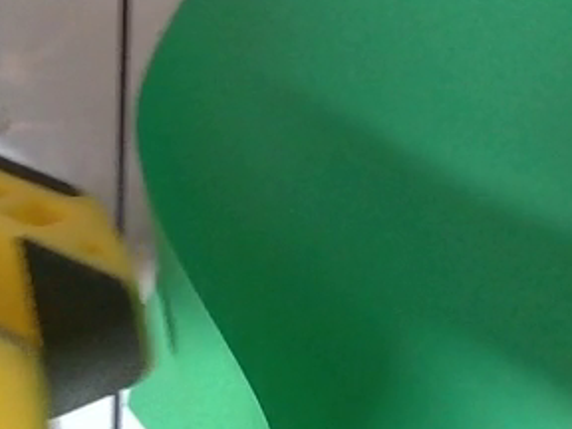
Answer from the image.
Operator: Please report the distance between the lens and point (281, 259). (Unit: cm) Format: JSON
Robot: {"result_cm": 15}
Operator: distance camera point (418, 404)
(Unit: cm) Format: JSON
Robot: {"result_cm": 13}
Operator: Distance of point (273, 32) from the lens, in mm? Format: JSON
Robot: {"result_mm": 138}
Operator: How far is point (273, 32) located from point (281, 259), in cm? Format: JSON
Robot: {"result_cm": 4}
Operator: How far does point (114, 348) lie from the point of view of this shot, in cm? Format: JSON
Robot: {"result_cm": 11}
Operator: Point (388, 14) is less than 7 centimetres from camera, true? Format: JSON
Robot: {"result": false}
